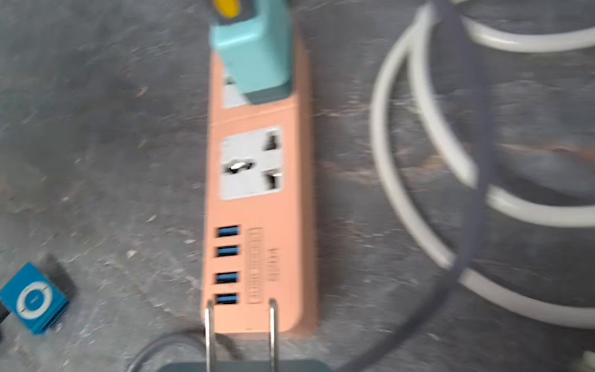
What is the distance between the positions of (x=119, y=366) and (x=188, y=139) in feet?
0.455

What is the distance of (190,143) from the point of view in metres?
0.266

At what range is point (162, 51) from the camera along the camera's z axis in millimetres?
304

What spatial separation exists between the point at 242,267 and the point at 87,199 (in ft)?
0.491

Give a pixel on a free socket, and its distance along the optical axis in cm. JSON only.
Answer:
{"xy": [250, 164], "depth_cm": 21.1}

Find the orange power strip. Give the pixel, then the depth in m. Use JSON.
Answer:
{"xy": [258, 207], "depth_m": 0.201}

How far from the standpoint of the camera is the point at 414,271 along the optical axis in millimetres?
201

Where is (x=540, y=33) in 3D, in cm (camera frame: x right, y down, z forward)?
(11.2, -6.5, 22.8)

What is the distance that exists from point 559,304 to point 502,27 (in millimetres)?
128

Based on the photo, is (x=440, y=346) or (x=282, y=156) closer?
(x=440, y=346)

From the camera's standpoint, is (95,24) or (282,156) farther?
(95,24)

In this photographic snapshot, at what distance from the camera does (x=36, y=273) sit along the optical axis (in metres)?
0.248

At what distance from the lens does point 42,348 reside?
240 mm

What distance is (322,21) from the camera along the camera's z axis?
27.0 cm

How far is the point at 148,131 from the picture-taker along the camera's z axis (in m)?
0.280

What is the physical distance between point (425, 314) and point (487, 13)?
0.479ft

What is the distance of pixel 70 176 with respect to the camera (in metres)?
0.287

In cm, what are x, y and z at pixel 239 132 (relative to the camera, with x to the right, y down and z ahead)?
(-3.2, -2.5, 22.0)
